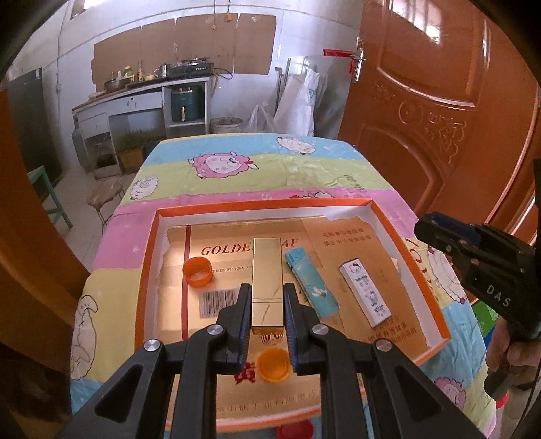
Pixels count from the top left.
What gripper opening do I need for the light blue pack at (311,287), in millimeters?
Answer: 22 millimeters
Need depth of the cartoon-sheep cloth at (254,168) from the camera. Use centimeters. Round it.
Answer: 37 centimeters
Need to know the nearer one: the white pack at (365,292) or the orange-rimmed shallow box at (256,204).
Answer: the white pack
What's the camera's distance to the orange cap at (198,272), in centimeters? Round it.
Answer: 20 centimeters
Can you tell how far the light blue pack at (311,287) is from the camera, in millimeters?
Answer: 194 millimeters
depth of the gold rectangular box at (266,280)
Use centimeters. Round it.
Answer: 12 centimeters
